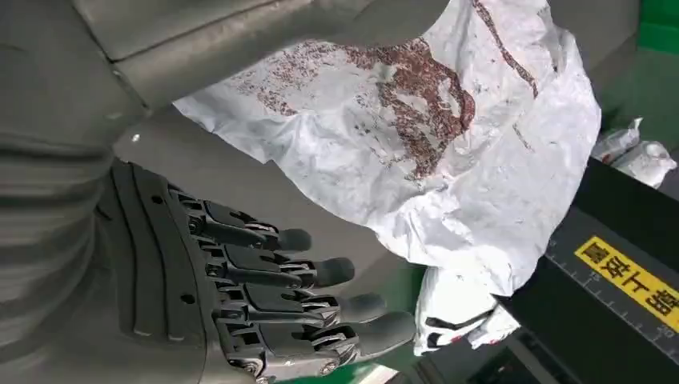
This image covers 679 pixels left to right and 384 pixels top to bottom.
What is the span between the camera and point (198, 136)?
218mm

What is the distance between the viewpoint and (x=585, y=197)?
27.8cm

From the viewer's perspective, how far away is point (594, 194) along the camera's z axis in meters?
0.276

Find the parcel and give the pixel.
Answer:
(432,119)

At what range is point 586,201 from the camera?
0.905 ft
